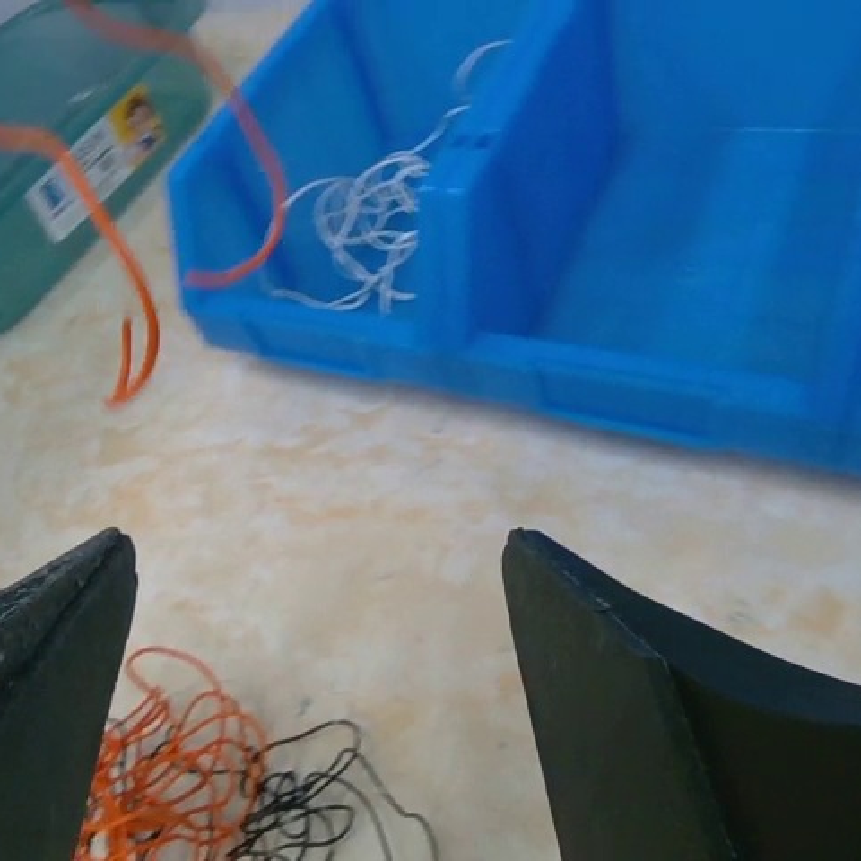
Operator: What lateral correction lines the TCP up with the blue plastic three-compartment bin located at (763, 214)?
(a) right by 216 millimeters
(b) left by 216 millimeters
Robot: (a) right by 216 millimeters
Operator: Measured only along the gripper's pointing direction, how far away from the fingertips is the blue plastic three-compartment bin?
(a) 254 millimeters
(b) 53 millimeters
(c) 116 millimeters
Robot: (a) 254 millimeters
